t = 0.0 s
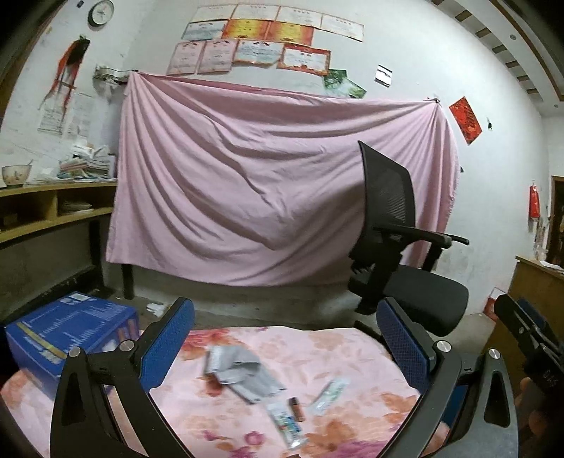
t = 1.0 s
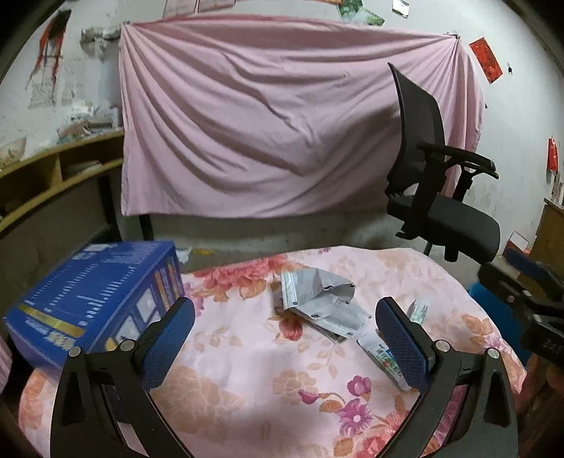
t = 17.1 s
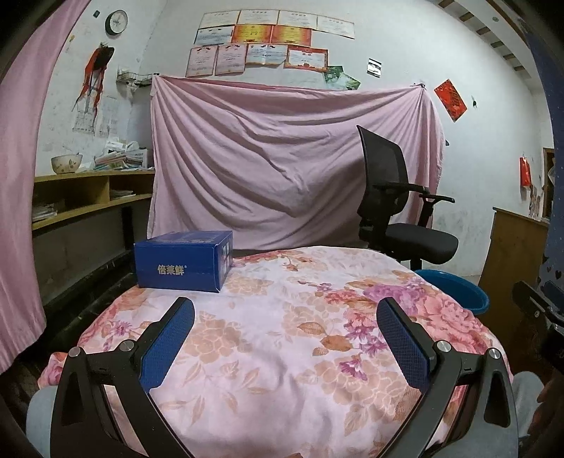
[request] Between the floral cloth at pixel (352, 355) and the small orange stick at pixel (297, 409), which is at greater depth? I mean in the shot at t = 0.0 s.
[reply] floral cloth
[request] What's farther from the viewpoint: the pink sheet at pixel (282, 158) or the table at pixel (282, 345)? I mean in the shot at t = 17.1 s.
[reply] pink sheet
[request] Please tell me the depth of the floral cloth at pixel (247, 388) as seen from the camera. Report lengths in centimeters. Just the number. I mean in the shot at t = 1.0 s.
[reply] 13.7
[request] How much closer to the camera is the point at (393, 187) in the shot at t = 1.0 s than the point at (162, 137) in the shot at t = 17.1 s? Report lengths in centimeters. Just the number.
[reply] 23.6
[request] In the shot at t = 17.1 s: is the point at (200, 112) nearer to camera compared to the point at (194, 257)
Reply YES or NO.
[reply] NO
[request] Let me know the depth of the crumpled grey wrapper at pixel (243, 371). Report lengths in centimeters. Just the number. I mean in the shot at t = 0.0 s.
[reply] 21.4
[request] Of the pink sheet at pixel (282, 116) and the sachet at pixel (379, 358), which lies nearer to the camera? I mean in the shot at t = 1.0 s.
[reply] sachet
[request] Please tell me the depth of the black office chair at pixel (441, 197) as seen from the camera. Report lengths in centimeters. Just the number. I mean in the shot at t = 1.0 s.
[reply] 73.5
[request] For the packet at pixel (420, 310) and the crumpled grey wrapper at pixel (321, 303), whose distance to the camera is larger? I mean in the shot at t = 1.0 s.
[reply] packet
